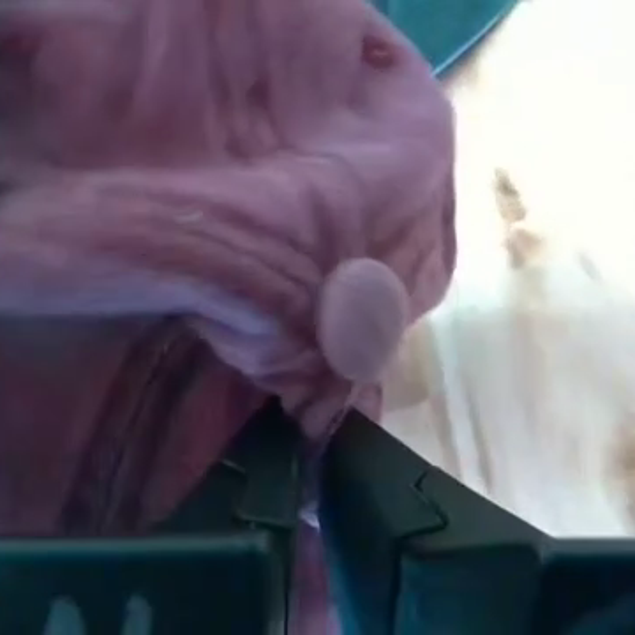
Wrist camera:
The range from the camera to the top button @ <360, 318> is 0.09 m.
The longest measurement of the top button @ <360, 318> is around 0.02 m.
